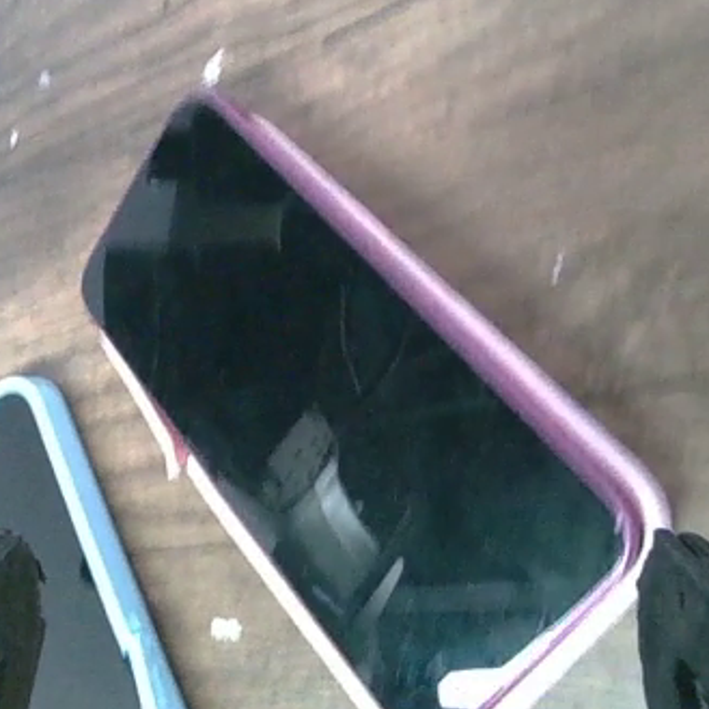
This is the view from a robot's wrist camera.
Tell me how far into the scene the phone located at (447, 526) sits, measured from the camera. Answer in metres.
0.166 metres
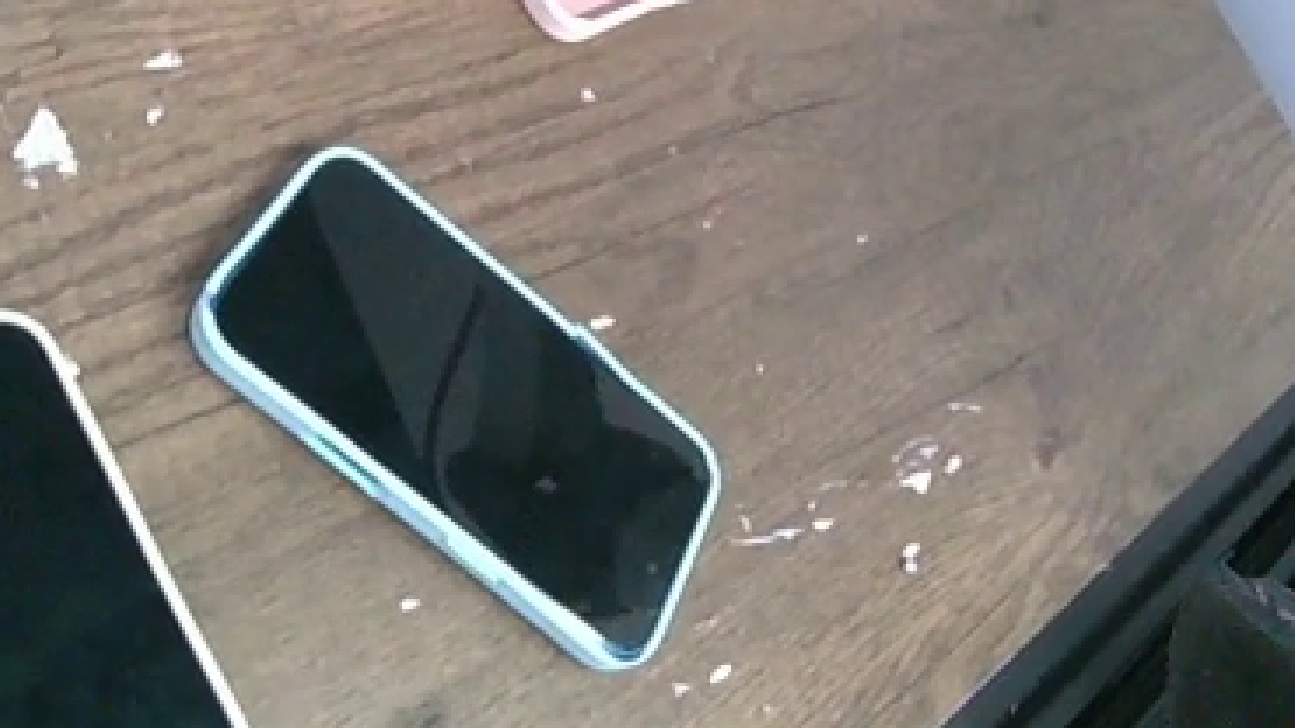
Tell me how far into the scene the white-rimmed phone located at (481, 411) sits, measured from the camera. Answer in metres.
0.366 metres
